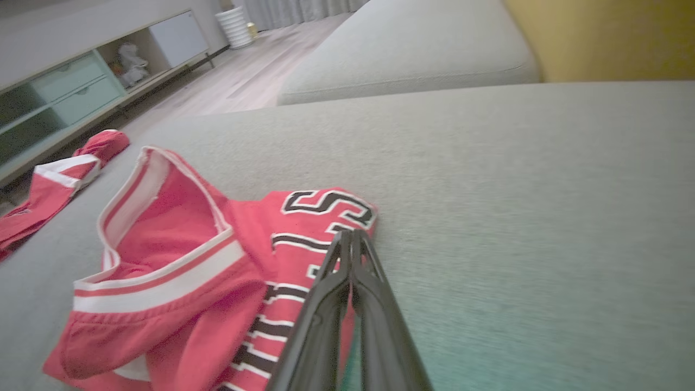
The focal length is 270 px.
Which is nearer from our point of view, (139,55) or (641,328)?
(641,328)

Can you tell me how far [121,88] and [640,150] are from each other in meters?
2.642

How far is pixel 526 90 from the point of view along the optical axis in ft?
0.988

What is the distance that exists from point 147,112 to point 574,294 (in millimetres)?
2666

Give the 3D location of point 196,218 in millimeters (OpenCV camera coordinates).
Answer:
(-119, 1, 209)

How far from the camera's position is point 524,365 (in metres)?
0.127

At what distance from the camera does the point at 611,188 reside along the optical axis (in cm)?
17.8

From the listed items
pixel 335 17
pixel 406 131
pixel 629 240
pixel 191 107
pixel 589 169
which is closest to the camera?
pixel 629 240

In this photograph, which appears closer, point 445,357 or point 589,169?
point 445,357

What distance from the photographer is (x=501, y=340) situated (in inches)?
5.35

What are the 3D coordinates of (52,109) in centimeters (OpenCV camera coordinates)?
(-179.3, -65.3, 152.2)

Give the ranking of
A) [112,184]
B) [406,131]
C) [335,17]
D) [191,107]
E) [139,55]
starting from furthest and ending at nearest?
1. [335,17]
2. [139,55]
3. [191,107]
4. [112,184]
5. [406,131]

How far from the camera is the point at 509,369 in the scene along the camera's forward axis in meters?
0.128

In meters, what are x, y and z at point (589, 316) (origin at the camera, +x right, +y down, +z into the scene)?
(0.124, 0.051, 0.133)

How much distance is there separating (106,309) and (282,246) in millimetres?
91

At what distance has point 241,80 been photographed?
2.043 m

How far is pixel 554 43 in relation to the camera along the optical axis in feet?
1.507

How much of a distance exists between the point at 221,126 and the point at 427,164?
0.349 m

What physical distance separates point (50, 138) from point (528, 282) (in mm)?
2425

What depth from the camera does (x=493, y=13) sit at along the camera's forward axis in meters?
0.648

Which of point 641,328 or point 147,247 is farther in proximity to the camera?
point 147,247

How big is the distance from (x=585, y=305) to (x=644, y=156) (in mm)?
147

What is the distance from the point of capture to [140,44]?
2.103 m
